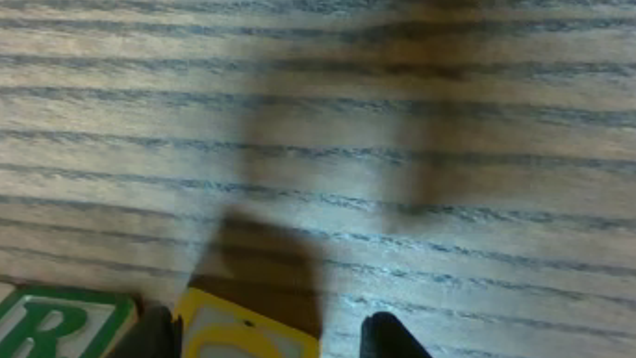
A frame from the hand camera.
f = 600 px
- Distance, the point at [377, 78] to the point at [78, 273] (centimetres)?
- 7.8 centimetres
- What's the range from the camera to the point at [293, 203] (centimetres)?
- 11.3 centimetres
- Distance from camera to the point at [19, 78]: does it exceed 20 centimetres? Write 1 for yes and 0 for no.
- 0
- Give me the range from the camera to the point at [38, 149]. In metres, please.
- 0.117 metres
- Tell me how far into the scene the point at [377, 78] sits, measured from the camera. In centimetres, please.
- 10.0 centimetres
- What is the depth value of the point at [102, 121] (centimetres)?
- 11.2 centimetres
